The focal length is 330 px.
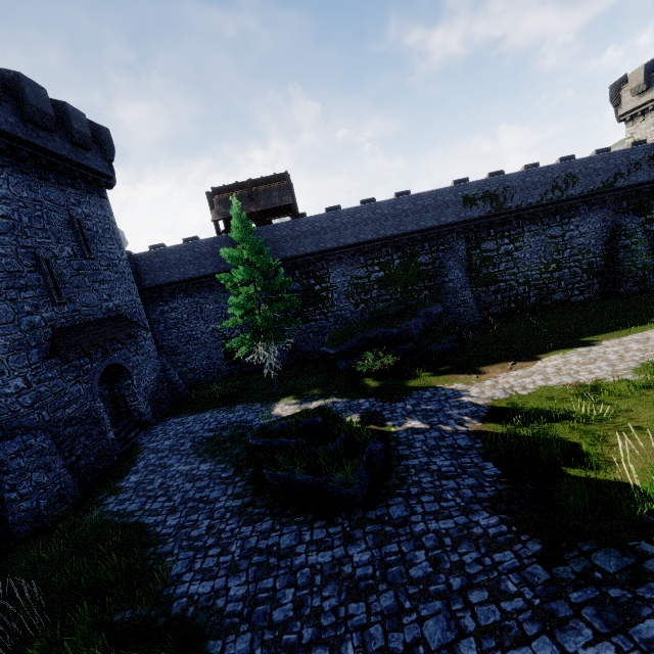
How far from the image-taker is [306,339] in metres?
25.9

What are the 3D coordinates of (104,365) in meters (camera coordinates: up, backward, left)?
(-1.90, -16.17, 10.99)

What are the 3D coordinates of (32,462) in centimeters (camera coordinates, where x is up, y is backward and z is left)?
(-473, -1143, 1030)

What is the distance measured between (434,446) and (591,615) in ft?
20.5

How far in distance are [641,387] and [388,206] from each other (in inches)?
694

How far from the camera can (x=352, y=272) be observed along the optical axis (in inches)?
982

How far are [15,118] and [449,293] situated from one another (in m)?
25.2

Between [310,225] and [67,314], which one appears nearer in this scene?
[67,314]

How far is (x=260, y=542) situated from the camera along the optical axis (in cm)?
820

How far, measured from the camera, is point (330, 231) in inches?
941

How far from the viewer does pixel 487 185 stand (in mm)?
23516

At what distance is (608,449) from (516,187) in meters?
20.8

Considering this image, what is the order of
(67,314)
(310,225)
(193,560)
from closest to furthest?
1. (193,560)
2. (67,314)
3. (310,225)

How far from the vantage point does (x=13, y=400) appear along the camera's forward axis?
38.4 ft

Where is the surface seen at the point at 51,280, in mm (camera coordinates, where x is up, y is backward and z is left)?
(1993, -14016, 11804)

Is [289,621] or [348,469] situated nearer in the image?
[289,621]

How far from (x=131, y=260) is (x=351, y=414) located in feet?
66.1

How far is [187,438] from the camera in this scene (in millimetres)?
15484

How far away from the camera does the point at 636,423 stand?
9.59 m

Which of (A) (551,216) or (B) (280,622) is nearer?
(B) (280,622)

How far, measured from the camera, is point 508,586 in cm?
530

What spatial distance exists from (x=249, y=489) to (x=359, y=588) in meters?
5.25

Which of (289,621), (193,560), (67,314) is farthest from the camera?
(67,314)
